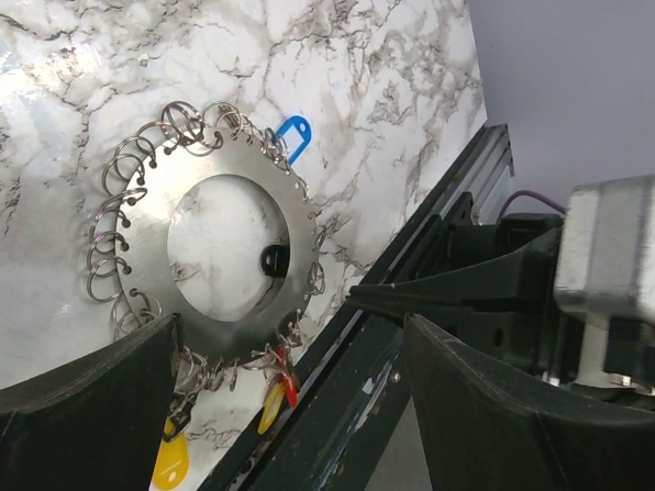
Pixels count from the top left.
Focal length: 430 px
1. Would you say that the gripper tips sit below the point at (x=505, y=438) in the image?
No.
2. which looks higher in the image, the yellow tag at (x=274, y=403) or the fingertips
The fingertips are higher in the image.
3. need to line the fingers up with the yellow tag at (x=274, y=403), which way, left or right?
Easy: left.
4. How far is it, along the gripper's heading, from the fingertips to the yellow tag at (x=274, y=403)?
3.9 cm along the approach axis.
